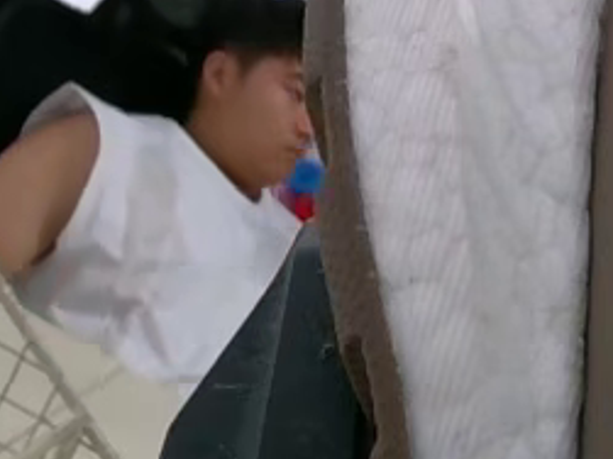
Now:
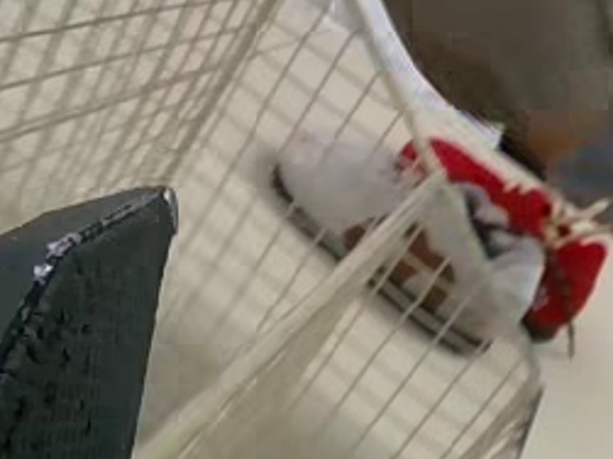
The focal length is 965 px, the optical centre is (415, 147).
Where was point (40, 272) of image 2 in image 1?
on the gripper
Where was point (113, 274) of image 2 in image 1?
on the gripper
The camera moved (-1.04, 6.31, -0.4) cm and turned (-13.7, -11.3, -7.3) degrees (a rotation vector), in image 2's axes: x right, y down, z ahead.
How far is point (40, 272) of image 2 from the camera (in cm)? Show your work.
Same point in image 1: it moves with the camera, so can't triangulate
Depth by eye ≈ 7.1 cm
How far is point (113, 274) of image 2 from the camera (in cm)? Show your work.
Same point in image 1: it moves with the camera, so can't triangulate
Depth by eye ≈ 8.4 cm
